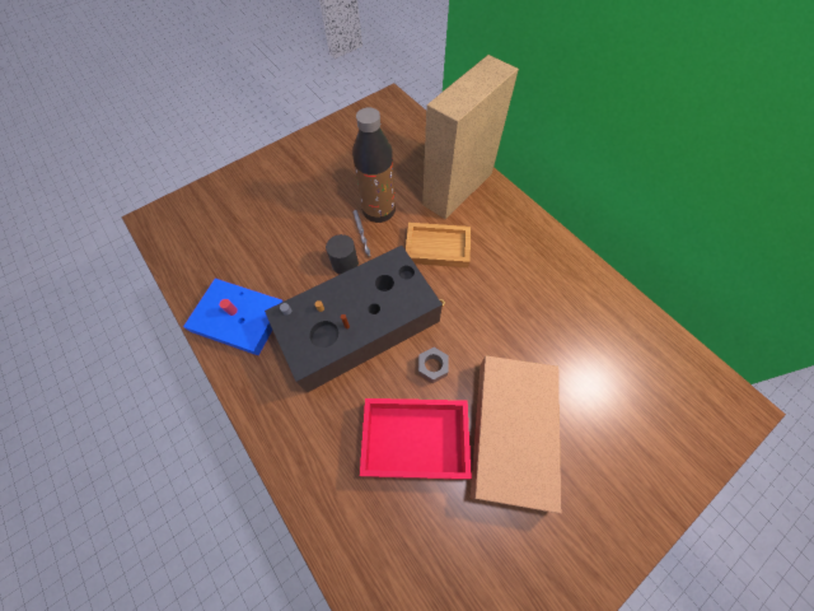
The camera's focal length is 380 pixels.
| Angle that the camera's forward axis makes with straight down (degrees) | 26 |
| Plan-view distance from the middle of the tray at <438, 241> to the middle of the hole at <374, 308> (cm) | 16.2 |
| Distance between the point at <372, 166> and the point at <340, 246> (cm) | 11.9 |
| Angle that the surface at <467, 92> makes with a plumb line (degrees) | 90 |
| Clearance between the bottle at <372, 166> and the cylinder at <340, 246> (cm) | 7.0 |
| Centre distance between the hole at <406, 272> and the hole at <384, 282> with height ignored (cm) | 3.4 |
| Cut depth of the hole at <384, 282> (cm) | 4.1 |
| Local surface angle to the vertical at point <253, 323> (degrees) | 90 |
